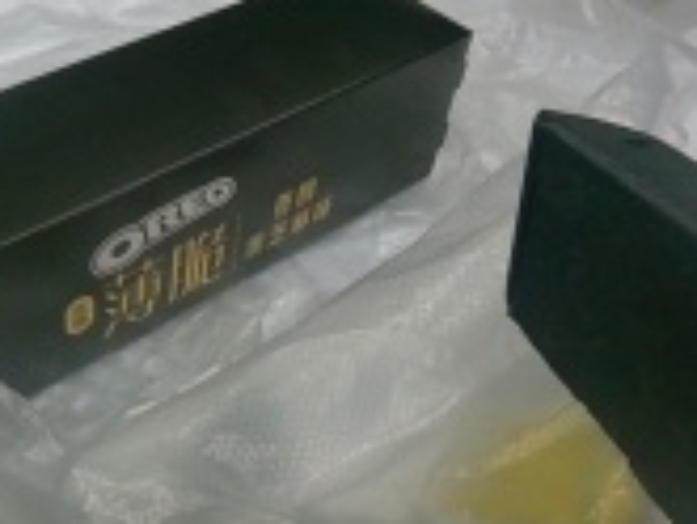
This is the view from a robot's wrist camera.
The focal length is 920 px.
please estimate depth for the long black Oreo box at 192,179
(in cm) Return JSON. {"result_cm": 20.9}
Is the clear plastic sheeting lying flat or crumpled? The plastic is crumpled and wrinkled.
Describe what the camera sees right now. A long black box with a silver OREO logo and gold Chinese lettering lies at the upper left on crumpled translucent plastic. A plain dark, blocky shape comes in from the right edge. There is a blurry yellow patch near the bottom right.
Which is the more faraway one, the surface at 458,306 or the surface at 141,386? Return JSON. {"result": "surface at 141,386"}
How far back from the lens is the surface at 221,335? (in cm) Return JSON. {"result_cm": 23.7}
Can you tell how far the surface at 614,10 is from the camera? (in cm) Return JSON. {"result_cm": 28.3}
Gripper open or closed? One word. Unclear
